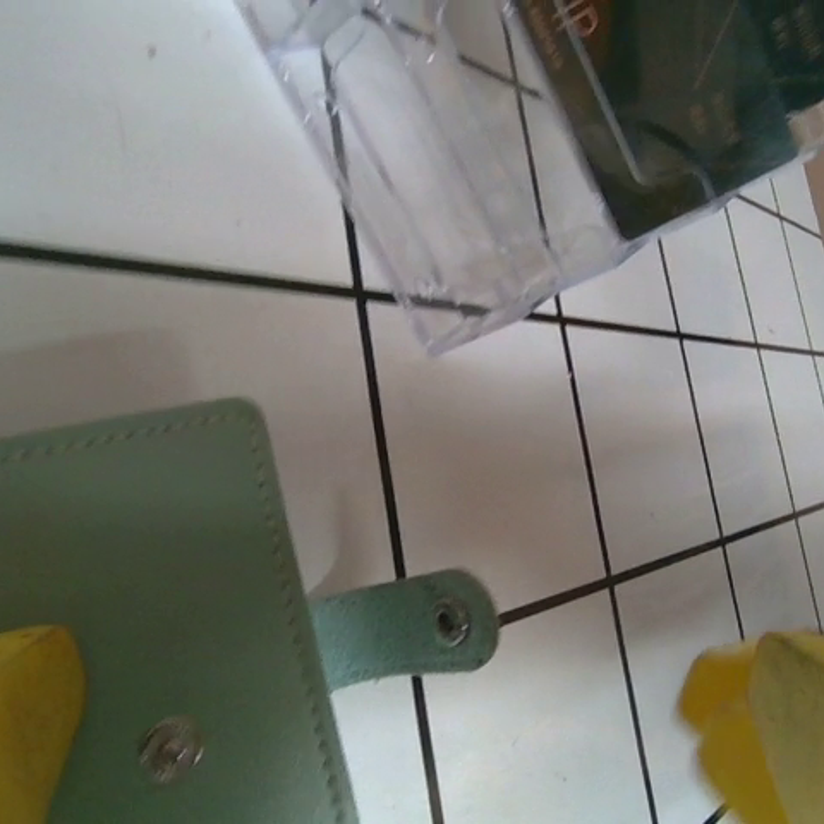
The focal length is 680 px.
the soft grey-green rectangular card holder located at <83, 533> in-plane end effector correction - 50 mm to the left; 12 mm up
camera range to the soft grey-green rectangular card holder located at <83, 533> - 101 mm
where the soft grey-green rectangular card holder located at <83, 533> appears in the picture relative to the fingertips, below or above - above
